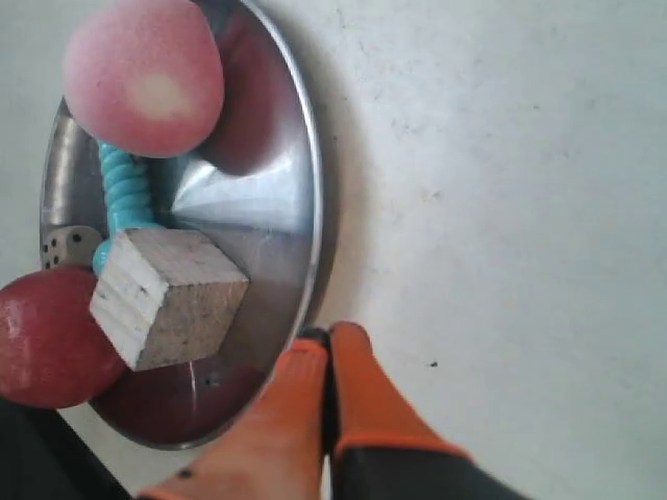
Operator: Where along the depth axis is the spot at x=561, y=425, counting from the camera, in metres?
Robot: 0.172
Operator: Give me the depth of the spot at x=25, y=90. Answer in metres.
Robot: 0.460
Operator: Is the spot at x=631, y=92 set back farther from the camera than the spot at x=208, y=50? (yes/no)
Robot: no
